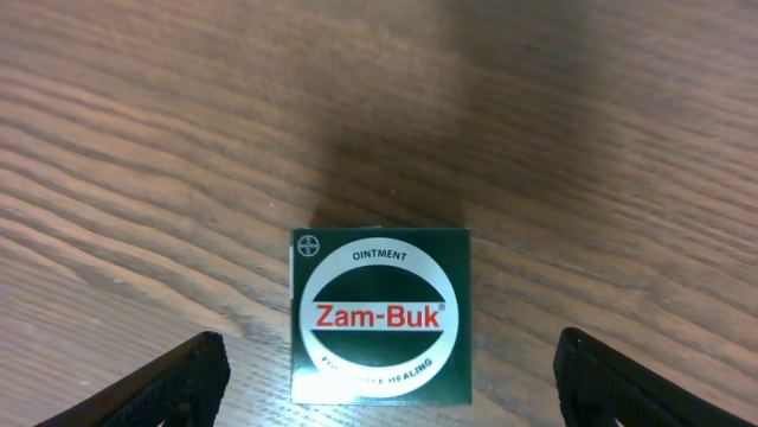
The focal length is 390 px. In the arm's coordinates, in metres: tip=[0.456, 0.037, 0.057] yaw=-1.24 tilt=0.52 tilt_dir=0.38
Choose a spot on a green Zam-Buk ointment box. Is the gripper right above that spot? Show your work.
Green Zam-Buk ointment box: at (381, 319)
Going straight down, the gripper lands at: (382, 319)
Offset right in the image ~ -0.001 m
Offset up in the image ~ 0.000 m
Image right, in the arm's axes = (cos(yaw), sin(yaw)) = (cos(-1.24), sin(-1.24)) = (0.325, -0.946)
Image up, in the arm's axes = (-sin(yaw), cos(yaw)) = (0.946, 0.325)
Move = offset right * image right + offset up * image up = -0.001 * (0.325, -0.946) + 0.000 * (0.946, 0.325) = (0.000, 0.001) m
New position = tip + move = (0.456, 0.037) + (0.000, 0.001) = (0.456, 0.038) m
Distance to move = sqrt(0.000**2 + 0.001**2) = 0.001 m
Lined up (within 0.02 m)? 0.001 < 0.02, so yes
